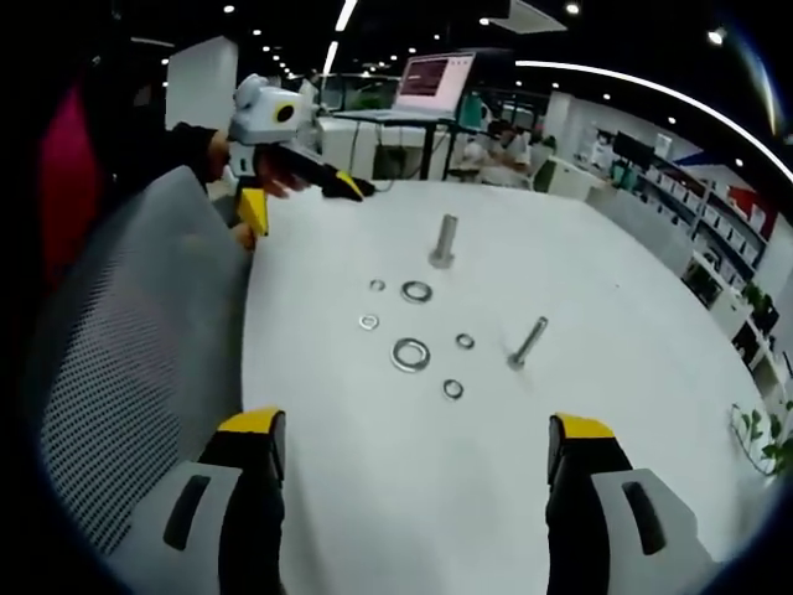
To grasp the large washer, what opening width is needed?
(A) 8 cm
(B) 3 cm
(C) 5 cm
(B) 3 cm
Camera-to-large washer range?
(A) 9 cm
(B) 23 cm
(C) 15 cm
(B) 23 cm
